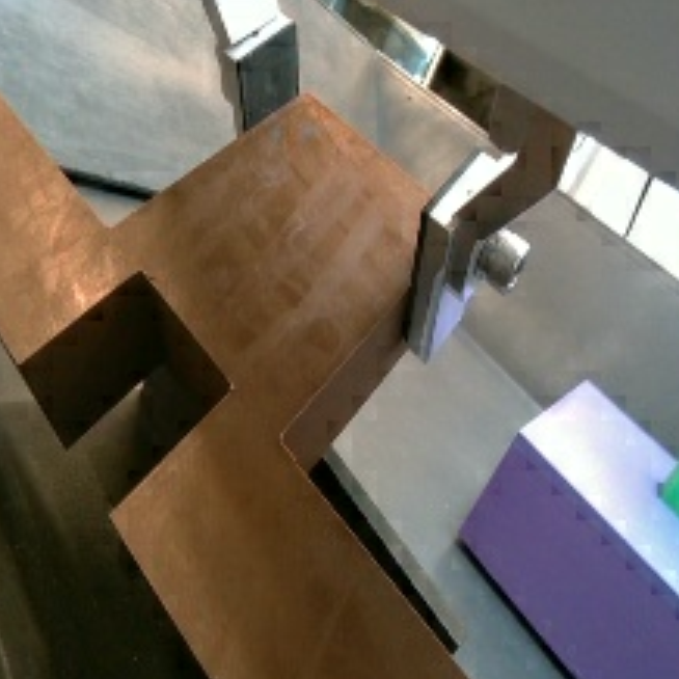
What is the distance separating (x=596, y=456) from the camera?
0.26 metres

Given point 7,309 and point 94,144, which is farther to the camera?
point 94,144

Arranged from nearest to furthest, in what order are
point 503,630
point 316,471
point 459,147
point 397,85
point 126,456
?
point 316,471 < point 126,456 < point 503,630 < point 459,147 < point 397,85

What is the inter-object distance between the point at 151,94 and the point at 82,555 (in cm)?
26.6

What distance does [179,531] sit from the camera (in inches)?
3.22

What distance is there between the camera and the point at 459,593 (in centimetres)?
21.3

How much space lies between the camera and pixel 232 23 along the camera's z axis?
12.5 cm

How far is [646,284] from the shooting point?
18.35 inches

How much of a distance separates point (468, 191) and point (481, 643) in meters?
0.15

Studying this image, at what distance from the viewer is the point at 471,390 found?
416 mm

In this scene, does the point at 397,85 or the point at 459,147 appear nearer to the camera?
the point at 459,147

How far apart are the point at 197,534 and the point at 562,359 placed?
0.47 meters

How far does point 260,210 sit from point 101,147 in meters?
0.21

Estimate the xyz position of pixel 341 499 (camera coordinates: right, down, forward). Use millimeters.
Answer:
(0, 31, 125)

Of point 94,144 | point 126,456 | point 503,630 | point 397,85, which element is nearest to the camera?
point 126,456

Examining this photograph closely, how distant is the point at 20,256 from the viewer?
0.338 feet

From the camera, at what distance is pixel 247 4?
0.418ft

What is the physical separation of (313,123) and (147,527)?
0.303ft

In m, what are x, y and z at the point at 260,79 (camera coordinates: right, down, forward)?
(-0.022, -0.055, 0.135)

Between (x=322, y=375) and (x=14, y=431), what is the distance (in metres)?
0.10

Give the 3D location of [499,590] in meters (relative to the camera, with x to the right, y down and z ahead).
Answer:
(0.076, 0.089, 0.231)

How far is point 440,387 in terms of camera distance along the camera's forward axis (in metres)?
0.38

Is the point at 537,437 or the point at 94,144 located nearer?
the point at 537,437
